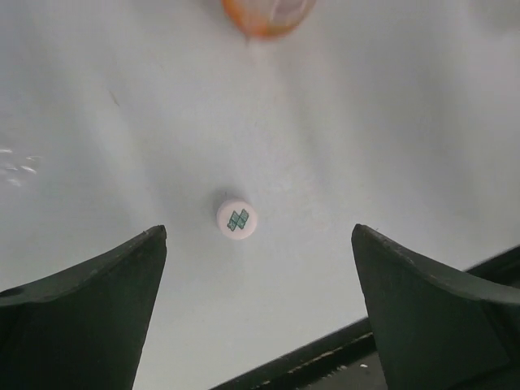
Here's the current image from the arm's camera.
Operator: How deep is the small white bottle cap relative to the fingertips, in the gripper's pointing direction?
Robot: about 0.059 meters
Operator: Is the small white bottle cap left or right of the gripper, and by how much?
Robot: left 0.017 meters
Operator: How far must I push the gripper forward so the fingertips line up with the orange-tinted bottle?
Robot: about 0.131 meters
